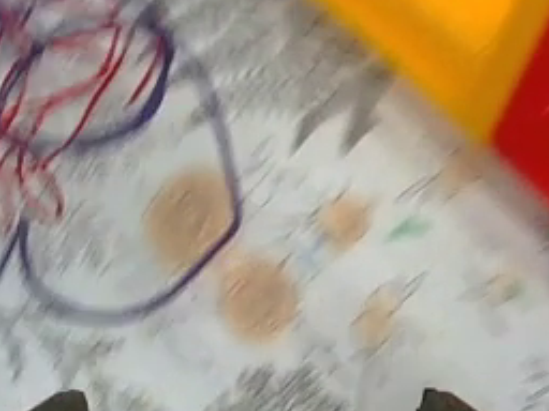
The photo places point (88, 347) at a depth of 0.307 m.
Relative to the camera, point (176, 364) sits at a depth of 0.292 m.
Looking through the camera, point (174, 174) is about 0.317 m away.
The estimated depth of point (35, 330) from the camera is 0.318 m.
